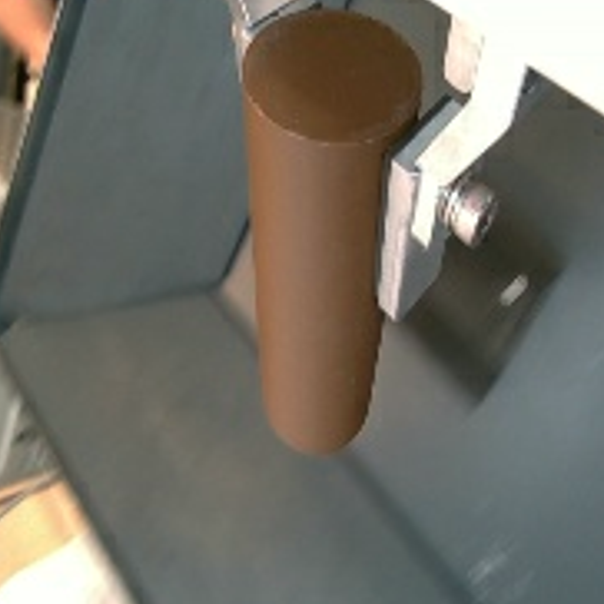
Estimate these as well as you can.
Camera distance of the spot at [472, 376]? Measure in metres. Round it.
0.42m

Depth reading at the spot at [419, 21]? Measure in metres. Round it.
0.47m

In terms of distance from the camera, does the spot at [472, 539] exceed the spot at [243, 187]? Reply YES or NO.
NO

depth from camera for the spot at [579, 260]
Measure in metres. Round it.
0.40m

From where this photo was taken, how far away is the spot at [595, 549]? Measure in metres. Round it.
0.40m

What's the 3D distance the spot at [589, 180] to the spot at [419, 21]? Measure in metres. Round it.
0.18m

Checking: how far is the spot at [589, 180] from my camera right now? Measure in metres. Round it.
0.40m

